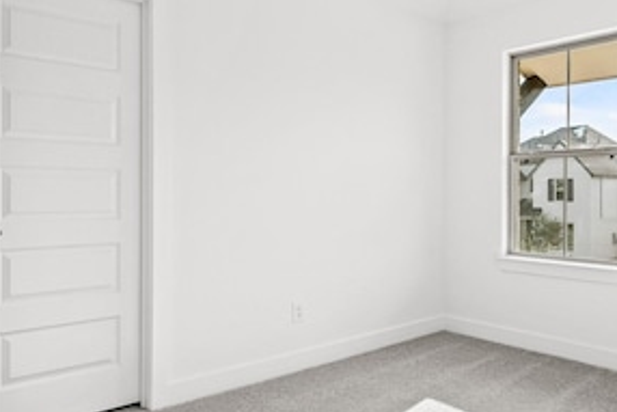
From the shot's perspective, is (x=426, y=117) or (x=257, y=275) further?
(x=426, y=117)

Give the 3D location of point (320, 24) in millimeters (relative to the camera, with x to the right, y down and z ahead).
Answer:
(102, -1199, 3893)

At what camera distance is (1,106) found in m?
2.81

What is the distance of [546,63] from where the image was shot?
409cm

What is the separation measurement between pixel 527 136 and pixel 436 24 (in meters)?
1.17

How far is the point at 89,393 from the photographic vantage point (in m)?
3.16

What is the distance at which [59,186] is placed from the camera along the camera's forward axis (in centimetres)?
303

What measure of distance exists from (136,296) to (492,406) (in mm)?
1995

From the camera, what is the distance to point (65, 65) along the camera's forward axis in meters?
3.04

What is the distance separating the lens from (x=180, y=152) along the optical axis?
3.32 m

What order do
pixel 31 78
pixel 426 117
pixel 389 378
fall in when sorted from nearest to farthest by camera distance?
pixel 31 78, pixel 389 378, pixel 426 117

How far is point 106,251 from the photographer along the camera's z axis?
318cm

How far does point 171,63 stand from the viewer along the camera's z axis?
10.7 ft

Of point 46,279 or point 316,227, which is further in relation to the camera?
point 316,227

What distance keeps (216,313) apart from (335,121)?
148 cm

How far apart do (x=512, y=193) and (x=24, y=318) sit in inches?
128

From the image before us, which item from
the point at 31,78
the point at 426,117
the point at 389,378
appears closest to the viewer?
the point at 31,78

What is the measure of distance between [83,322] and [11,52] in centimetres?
133

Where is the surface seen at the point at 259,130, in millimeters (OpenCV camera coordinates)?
(-269, -459, 3622)

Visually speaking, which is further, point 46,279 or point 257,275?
point 257,275

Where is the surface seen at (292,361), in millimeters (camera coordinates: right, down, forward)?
(-77, 982, 3771)

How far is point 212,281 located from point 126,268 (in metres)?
0.47

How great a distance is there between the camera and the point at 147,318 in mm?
3253
